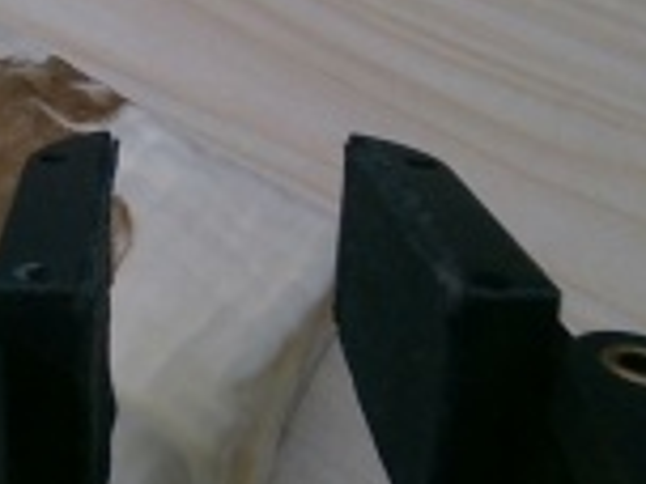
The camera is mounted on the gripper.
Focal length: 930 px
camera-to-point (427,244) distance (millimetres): 81
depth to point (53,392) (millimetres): 72
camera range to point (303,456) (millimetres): 153
